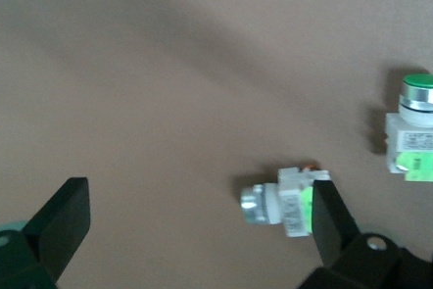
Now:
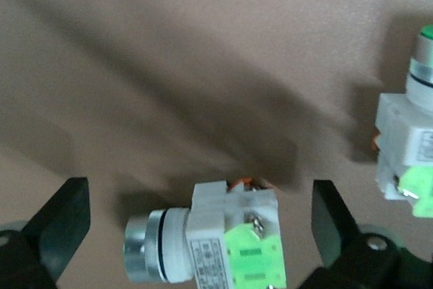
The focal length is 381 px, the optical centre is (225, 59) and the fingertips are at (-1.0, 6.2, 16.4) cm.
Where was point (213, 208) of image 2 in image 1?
[291, 180]
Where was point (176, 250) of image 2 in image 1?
[273, 203]
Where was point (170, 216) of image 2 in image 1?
[267, 186]
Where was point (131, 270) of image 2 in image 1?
[248, 218]
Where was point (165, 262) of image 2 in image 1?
[266, 211]
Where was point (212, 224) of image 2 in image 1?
[292, 188]
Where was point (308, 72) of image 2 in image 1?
[342, 102]
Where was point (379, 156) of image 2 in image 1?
[387, 149]
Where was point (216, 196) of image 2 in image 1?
[293, 174]
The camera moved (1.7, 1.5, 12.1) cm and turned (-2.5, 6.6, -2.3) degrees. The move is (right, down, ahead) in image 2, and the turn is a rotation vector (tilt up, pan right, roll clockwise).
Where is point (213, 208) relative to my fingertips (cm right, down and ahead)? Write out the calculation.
Match in image 1: (291, 180)
Lens distortion: small
Corrected for the turn = (291, 180) rotated by (2.5, -6.6, 2.3) degrees = (242, 162)
Parallax in y = 162 - 208 = -46 px
Pixels from centre = 162 - 59 = 103 px
Depth = (focal length * move down - pixels from centre * move ahead) / parallax = (381 * 1.5 - 103 * 12.1) / (-46) = (571.5 - 1246.3) / (-46) = -674.8 / (-46) = 14.7 cm
Right of the camera = (x - centre x) * depth / focal length = (213 - 225) * 14.7 / 381 = -0.5 cm
Down from the camera = (y - centre y) * depth / focal length = (208 - 59) * 14.7 / 381 = 5.7 cm
Offset = (right, down, depth) - fingertips = (-0.5, 5.7, 14.7) - (-1.0, 6.2, 16.4) = (0.5, -0.5, -1.7) cm
Is that point where the fingertips would close? yes
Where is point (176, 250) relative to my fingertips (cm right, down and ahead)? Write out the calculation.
Match in image 1: (273, 203)
Lens distortion: small
Corrected for the turn = (273, 203) rotated by (2.5, -6.6, 2.3) degrees = (223, 184)
Parallax in y = 184 - 250 = -66 px
Pixels from centre = 184 - 59 = 125 px
Depth = (focal length * move down - pixels from centre * move ahead) / parallax = (381 * 1.5 - 125 * 12.1) / (-66) = (571.5 - 1512.5) / (-66) = -941 / (-66) = 14.3 cm
Right of the camera = (x - centre x) * depth / focal length = (176 - 225) * 14.3 / 381 = -1.8 cm
Down from the camera = (y - centre y) * depth / focal length = (250 - 59) * 14.3 / 381 = 7.2 cm
Offset = (right, down, depth) - fingertips = (-1.8, 7.2, 14.3) - (-1.0, 6.2, 16.4) = (-0.8, 1.0, -2.1) cm
Is that point where the fingertips would close? yes
